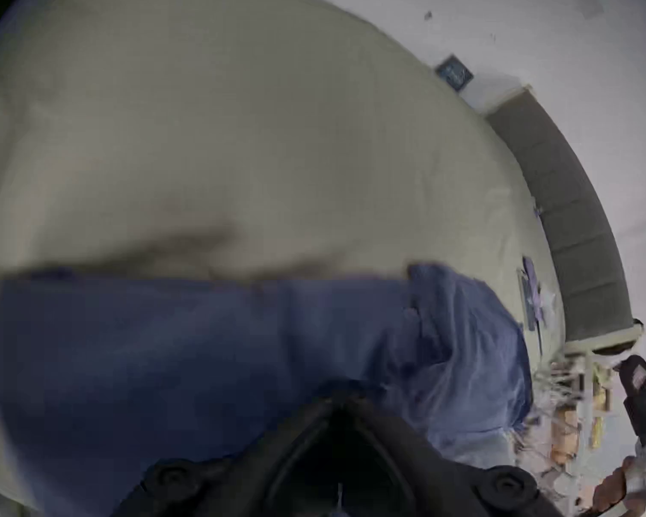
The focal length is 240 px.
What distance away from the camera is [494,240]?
354 millimetres

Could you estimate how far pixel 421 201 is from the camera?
246mm

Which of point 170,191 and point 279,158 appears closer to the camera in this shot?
point 170,191

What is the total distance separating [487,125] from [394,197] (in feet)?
3.325

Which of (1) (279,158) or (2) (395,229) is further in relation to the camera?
(2) (395,229)

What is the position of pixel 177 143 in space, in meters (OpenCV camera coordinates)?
(-0.093, -0.074, 0.127)

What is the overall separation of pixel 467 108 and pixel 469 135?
0.366 meters

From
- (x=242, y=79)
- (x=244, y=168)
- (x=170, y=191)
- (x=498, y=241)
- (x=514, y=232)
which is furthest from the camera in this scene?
(x=514, y=232)

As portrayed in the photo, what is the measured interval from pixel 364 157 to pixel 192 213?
0.162m

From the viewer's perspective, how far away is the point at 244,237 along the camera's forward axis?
130 millimetres

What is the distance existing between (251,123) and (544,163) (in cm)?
108.0

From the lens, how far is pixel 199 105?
0.471 ft

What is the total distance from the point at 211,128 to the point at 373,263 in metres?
0.152

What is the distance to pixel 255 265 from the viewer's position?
0.129 metres

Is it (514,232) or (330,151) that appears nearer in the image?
(330,151)

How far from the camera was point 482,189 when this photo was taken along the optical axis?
397mm

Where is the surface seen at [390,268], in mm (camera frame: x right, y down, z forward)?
(52, 7, 184)

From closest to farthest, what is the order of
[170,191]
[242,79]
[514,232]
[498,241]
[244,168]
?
[170,191], [244,168], [242,79], [498,241], [514,232]

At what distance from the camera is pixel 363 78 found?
297mm

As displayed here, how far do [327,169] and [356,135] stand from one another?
0.072 metres

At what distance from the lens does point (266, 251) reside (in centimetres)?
13.5

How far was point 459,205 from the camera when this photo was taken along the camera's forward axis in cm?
30.5

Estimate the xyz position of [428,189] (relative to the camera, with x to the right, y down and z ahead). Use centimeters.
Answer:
(12.3, -8.4, 26.5)
